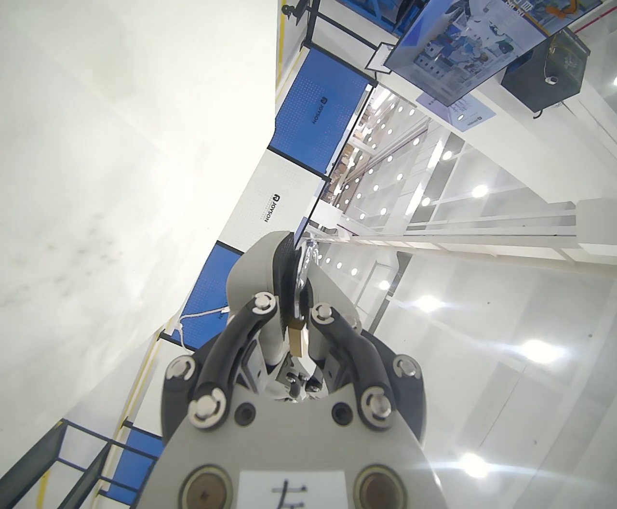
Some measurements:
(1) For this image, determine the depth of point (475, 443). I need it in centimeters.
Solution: Around 371.5 centimeters.
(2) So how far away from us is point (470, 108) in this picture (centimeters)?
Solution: Roughly 271.4 centimeters from the viewpoint.
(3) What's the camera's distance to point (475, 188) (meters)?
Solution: Maybe 4.264 meters.
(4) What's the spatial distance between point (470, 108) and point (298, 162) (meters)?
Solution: Straight line: 2.252 meters.
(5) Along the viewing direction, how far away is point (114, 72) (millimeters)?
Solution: 125 millimeters from the camera.
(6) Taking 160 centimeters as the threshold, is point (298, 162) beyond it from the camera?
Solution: Yes.
